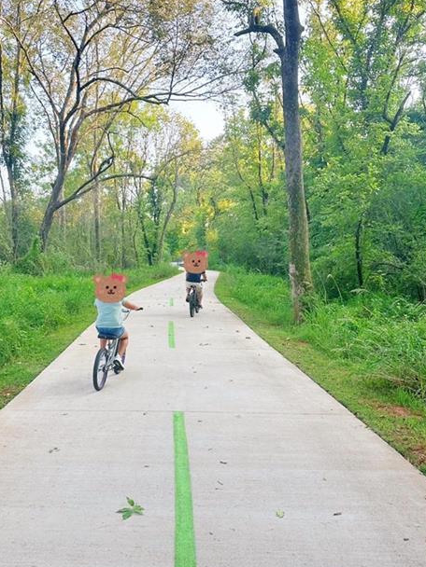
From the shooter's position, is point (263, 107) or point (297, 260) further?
point (263, 107)

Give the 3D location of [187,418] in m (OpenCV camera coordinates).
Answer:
(-0.27, 1.38, 4.68)

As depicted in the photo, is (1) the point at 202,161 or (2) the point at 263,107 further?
(1) the point at 202,161

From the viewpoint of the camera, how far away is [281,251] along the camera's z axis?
24233 mm

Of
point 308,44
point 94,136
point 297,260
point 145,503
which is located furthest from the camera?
point 94,136

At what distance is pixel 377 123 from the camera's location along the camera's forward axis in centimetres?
1283

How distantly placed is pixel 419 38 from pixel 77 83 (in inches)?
534

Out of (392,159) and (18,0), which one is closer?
(392,159)

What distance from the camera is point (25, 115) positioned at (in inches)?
888

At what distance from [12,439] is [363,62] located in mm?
16345

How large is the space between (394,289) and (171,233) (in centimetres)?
3925

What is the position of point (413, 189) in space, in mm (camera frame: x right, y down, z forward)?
(5201, -2447, 12074)

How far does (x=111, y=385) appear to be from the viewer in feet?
19.2

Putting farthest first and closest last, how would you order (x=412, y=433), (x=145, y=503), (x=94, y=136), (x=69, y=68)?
(x=94, y=136) > (x=69, y=68) > (x=412, y=433) > (x=145, y=503)

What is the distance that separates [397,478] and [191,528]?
5.65 feet

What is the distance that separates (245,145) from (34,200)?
16.0 meters

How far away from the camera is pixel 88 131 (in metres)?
22.9

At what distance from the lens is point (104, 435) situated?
4.21 meters

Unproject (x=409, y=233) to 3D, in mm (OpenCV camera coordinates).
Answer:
(4866, -1244, 11524)

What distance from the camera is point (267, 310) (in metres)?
13.1

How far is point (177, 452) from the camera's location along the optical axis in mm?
3876

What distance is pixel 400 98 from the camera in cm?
1495

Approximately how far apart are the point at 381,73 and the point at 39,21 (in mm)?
13848
